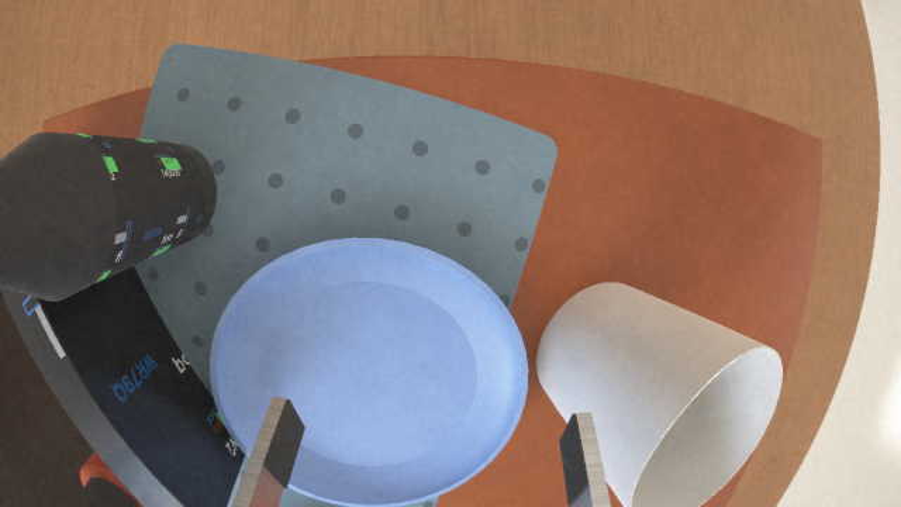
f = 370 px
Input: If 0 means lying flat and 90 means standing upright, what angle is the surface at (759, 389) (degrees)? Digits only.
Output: 88
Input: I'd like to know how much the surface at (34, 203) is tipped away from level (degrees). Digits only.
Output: 62
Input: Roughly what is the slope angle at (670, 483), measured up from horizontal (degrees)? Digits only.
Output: 88
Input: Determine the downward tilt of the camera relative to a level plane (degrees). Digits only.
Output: 74
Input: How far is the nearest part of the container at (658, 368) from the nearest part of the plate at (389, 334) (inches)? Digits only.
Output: 0.5
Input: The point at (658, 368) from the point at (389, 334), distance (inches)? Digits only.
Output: 5.7
